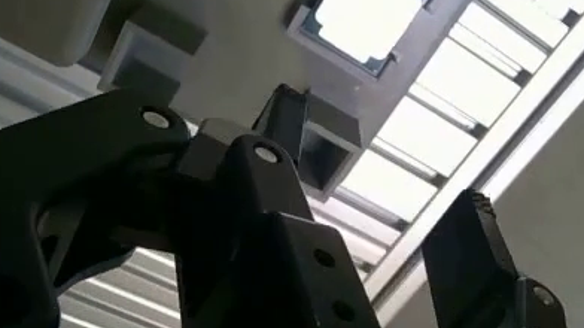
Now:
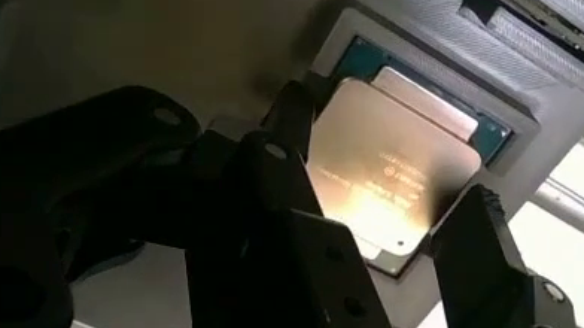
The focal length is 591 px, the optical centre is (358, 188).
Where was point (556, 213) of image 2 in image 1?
[465, 47]
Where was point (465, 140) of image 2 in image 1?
out of view
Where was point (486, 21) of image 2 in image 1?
out of view
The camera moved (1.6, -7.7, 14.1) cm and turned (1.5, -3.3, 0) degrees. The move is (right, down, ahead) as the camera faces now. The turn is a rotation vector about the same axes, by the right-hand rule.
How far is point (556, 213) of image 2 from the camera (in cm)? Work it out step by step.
Same point in image 1: (465, 47)
Lens distortion: small
Corrected for the turn = (465, 47) rotated by (-1.5, 3.3, 0) degrees = (500, 62)
Disparity in y = 62 - 213 = -151 px
Pixels from centre = 62 - 188 = -126 px
Depth = (focal length · move down - pixels from centre · move ahead) / disparity = (591 · (-7.7) - (-126) · 14.1) / (-151) = (-4550.7 - (-1776.6)) / (-151) = -2774.1 / (-151) = 18.4 cm
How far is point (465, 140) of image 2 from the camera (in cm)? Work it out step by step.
Same point in image 1: out of view, so can't triangulate
Depth ≈ 15.0 cm
